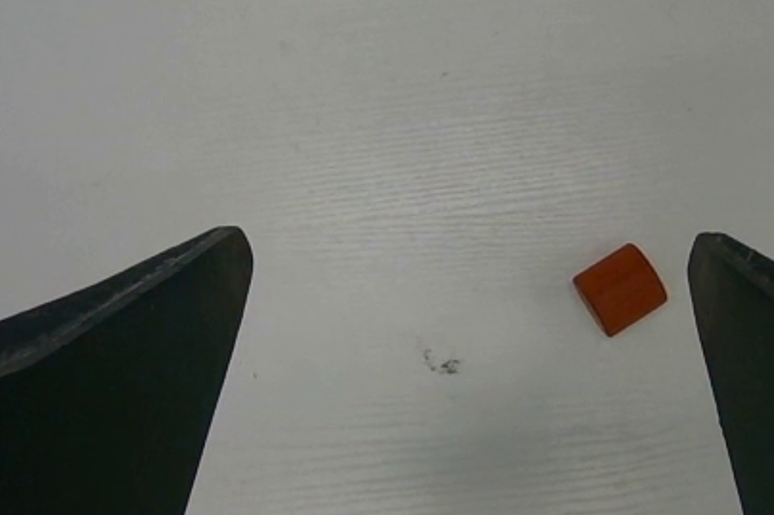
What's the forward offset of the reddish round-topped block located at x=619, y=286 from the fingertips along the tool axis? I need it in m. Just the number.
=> 0.073
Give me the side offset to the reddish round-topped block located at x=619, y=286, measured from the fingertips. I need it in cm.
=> right by 5.5
